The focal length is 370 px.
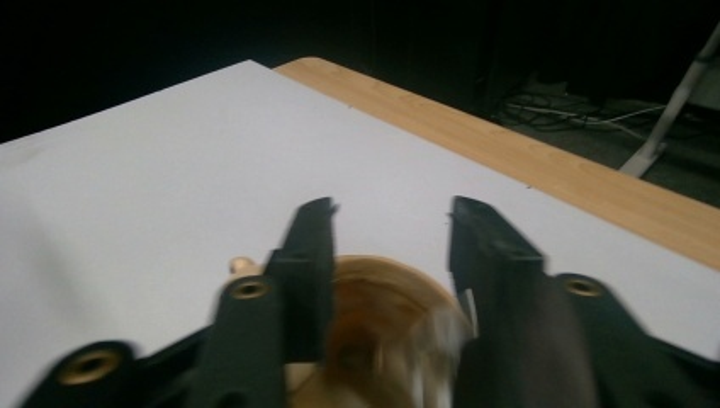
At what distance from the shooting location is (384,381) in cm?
16.4

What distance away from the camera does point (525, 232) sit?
0.256m

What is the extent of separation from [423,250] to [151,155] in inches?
10.38

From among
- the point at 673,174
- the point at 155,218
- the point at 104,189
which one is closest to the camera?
the point at 155,218

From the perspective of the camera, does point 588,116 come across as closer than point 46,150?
No

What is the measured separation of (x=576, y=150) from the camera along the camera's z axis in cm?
147.4

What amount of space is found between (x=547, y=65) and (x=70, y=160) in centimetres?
198.3

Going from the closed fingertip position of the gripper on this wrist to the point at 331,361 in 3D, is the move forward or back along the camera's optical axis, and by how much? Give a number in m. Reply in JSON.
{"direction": "forward", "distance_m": 0.062}

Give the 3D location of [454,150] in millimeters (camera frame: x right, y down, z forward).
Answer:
(93, -52, 361)

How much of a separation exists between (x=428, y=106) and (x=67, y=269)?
1.207 feet

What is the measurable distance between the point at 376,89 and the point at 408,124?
0.098 metres

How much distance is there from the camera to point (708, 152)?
143.6cm

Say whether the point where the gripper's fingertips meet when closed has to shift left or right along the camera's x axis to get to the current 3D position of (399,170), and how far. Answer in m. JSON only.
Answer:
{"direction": "right", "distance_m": 0.025}

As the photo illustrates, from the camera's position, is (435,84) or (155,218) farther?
(435,84)

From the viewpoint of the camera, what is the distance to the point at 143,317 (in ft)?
0.701

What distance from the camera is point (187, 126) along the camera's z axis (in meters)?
0.376

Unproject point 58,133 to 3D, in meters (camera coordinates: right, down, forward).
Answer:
(-0.308, -0.072, 0.375)

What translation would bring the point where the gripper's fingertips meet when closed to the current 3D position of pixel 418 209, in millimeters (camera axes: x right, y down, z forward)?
(35, -2, 163)

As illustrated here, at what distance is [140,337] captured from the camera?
8.04 inches

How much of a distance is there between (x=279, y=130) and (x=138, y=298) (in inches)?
7.96

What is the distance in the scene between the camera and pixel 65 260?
0.811 feet

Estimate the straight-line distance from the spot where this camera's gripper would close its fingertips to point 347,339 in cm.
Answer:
8.3

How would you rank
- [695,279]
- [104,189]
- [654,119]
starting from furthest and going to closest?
[654,119]
[104,189]
[695,279]

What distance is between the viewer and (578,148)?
1483mm

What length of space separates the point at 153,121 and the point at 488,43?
4.170ft

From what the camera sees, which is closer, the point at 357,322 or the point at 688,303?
the point at 357,322

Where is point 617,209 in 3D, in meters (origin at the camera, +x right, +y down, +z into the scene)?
(0.205, 0.005, 0.291)
